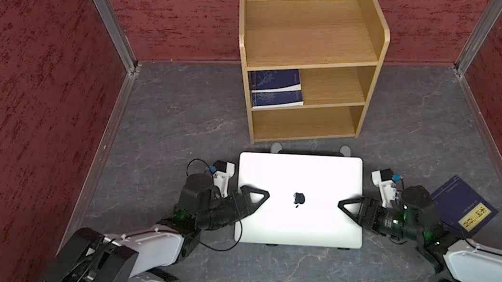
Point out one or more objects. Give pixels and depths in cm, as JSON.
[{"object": "wooden bookshelf cabinet", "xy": [313, 42], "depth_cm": 83.0}, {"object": "blue books on shelf", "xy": [268, 89], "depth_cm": 90.4}]
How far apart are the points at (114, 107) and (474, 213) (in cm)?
112.1
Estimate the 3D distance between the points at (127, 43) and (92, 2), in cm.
19.0
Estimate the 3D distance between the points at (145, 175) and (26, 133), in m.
0.30
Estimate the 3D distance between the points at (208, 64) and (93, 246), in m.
0.81
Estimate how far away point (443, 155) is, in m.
1.01
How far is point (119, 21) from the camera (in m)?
1.12
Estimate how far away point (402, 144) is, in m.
1.03
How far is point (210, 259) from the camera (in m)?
0.83
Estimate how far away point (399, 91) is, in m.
1.17
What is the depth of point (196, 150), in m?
1.01
